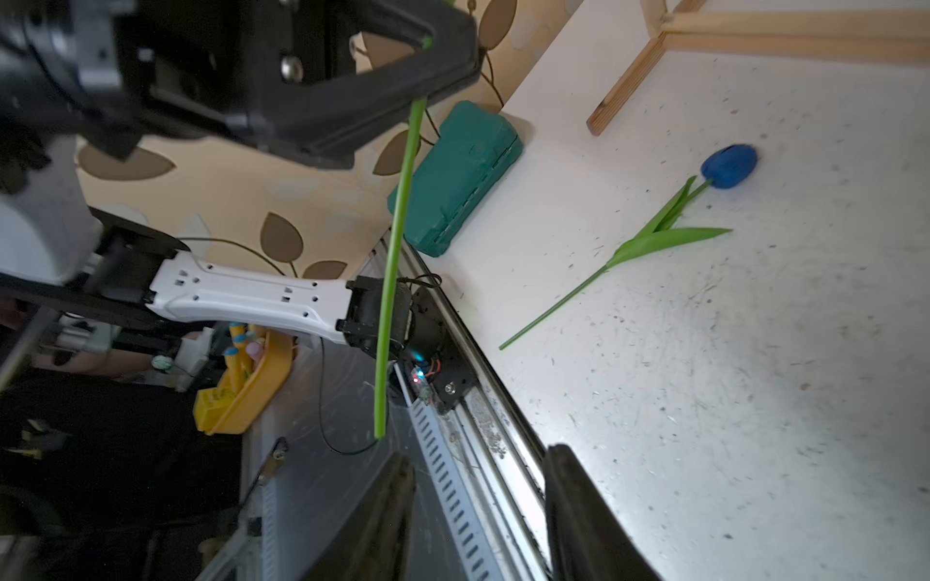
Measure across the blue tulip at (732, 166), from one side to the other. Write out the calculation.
Actual size ≈ 3.3 cm
Opposite edges: (719, 150), (743, 179)
Size in pixels = √((743 − 719)² + (179 − 150)²) = 38 px
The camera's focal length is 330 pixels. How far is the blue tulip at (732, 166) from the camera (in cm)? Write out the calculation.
Distance from the camera = focal length × actual size ÷ size in pixels = 330 × 3.3 ÷ 38 = 28.7 cm
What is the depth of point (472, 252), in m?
0.516
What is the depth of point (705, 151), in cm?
34.5
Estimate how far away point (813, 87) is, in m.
0.304
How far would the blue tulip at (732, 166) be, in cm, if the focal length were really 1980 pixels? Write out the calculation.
Distance from the camera = focal length × actual size ÷ size in pixels = 1980 × 3.3 ÷ 38 = 171.9 cm
